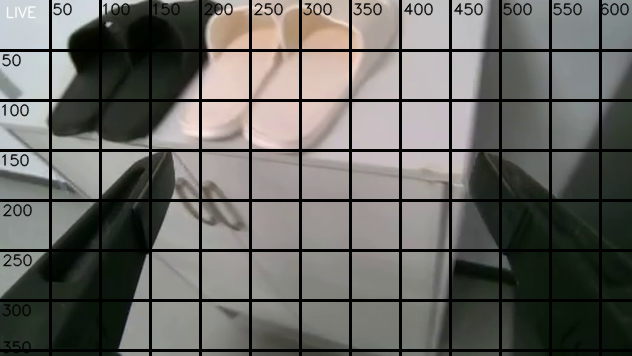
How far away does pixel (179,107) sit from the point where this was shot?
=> Roughly 16.2 inches.
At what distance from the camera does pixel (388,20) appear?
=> Roughly 15.5 inches.
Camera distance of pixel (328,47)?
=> Roughly 15.1 inches.
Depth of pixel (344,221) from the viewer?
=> Roughly 15.9 inches.
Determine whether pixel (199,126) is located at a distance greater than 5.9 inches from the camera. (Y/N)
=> Y.
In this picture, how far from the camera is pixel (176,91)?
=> Roughly 16.3 inches.
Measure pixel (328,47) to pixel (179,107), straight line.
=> Roughly 6.5 inches.
